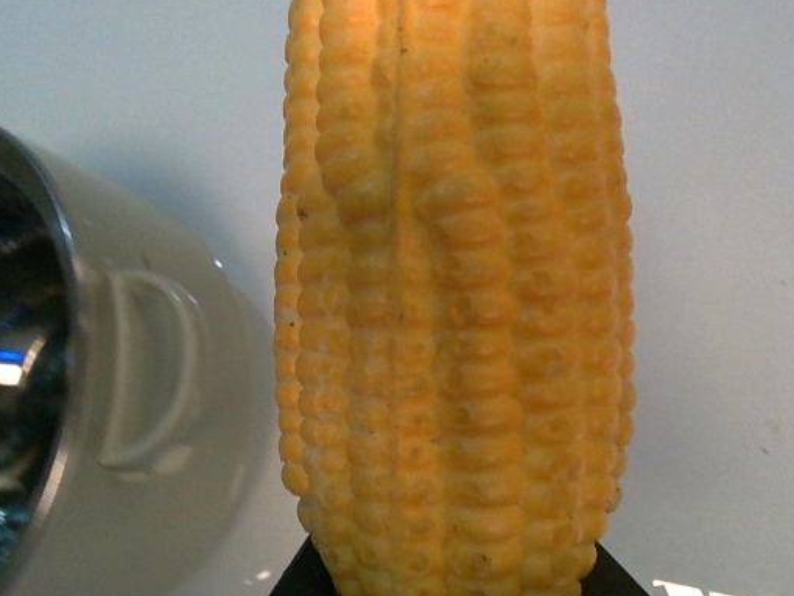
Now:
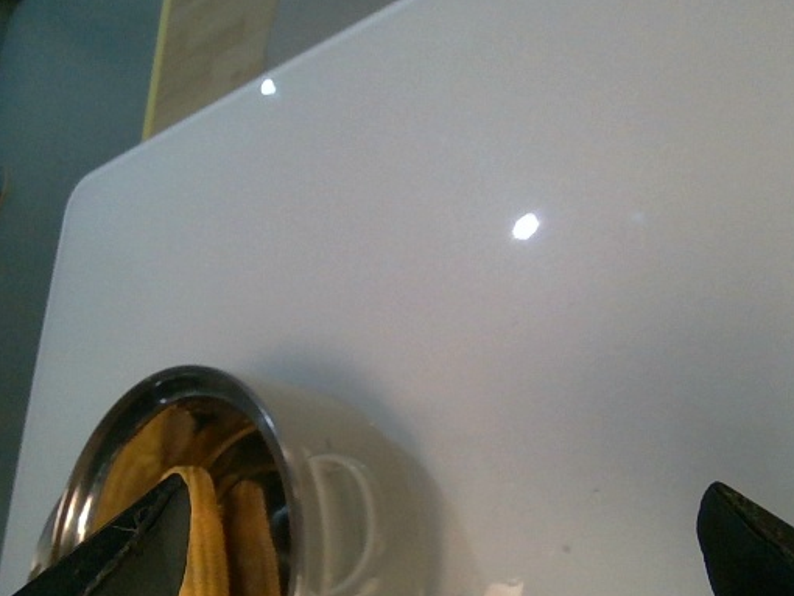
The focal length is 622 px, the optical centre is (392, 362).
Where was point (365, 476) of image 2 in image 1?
[189, 311]
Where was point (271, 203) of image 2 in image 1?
out of view
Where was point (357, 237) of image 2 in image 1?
[230, 19]
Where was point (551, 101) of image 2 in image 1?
out of view
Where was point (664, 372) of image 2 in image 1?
hidden
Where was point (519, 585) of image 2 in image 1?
hidden
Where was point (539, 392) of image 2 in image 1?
hidden
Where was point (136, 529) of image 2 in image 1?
on the gripper
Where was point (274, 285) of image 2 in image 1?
[108, 60]
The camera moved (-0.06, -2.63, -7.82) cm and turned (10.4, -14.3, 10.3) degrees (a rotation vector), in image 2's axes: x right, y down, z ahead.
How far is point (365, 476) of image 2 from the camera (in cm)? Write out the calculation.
In image 1: (189, 311)
Lens distortion: small
Without the rotation = (189, 311) rotated by (-10.4, 14.3, -10.3) degrees = (354, 446)
Shift in y = 446 - 476 = -30 px
Pixels from centre = 446 - 362 = 84 px
Depth = (focal length * move down - pixels from centre * move ahead) / shift = (622 * (-2.63) - 84 * (-7.82)) / (-30) = (-1635.86 - (-656.88)) / (-30) = -978.98 / (-30) = 32.6 cm
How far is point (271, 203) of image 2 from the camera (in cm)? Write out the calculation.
In image 1: out of view, so can't triangulate
Estimated depth: about 60.0 cm
